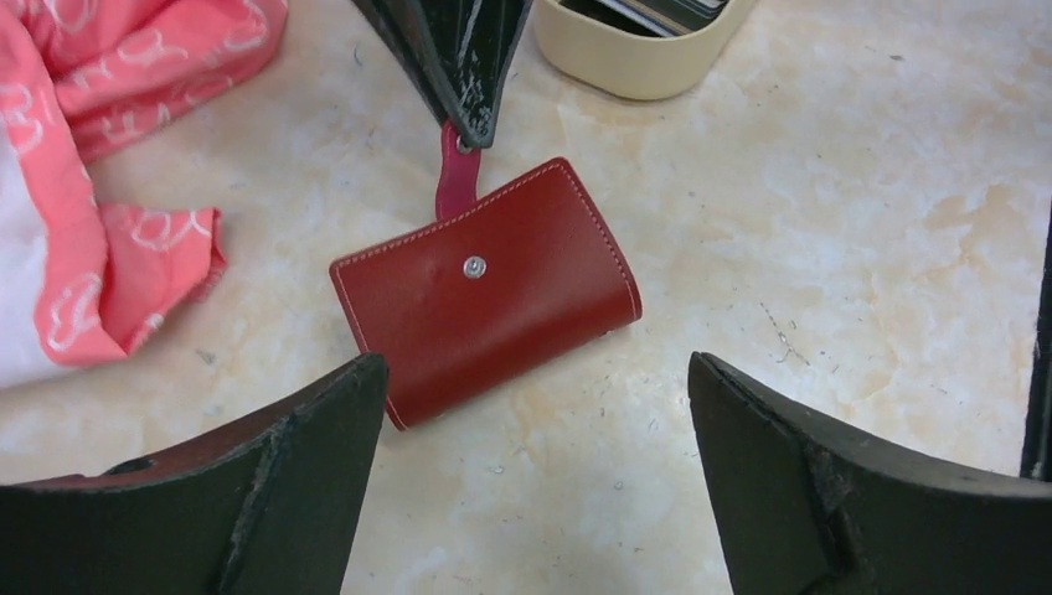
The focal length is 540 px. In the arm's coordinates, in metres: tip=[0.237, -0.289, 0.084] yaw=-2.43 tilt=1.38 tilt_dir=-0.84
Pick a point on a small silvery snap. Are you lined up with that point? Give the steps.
Small silvery snap: pixel (476, 263)
Where the gripper would land if it went straight down: (548, 433)
Gap right in the picture ≈ -0.025 m
Gap up in the picture ≈ 0.056 m
Picture right, in the arm's axes = (cos(yaw), sin(yaw)) = (cos(-2.43), sin(-2.43)) = (-0.757, -0.653)
Picture up, in the arm's axes = (-sin(yaw), cos(yaw)) = (0.653, -0.757)
Move = gap right × picture right + gap up × picture up = -0.025 × (-0.757, -0.653) + 0.056 × (0.653, -0.757) = (0.055, -0.026) m
Target = tip + move = (0.237, -0.289) + (0.055, -0.026) = (0.292, -0.315) m
Distance to move = √(0.055² + (-0.026)²) = 0.061 m
Lined up (within 0.02 m)? 0.061 ≥ 0.02, so no
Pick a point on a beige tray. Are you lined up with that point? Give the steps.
Beige tray: pixel (644, 68)
Where the gripper would land if it went straight down: (548, 433)
Gap right in the picture ≈ 0.051 m
Gap up in the picture ≈ 0.170 m
Picture right, in the arm's axes = (cos(yaw), sin(yaw)) = (cos(-2.43), sin(-2.43)) = (-0.757, -0.653)
Picture up, in the arm's axes = (-sin(yaw), cos(yaw)) = (0.653, -0.757)
Move = gap right × picture right + gap up × picture up = 0.051 × (-0.757, -0.653) + 0.170 × (0.653, -0.757) = (0.072, -0.162) m
Target = tip + move = (0.237, -0.289) + (0.072, -0.162) = (0.309, -0.451) m
Distance to move = √(0.072² + (-0.162)²) = 0.177 m
Lined up (within 0.02 m)? 0.177 ≥ 0.02, so no
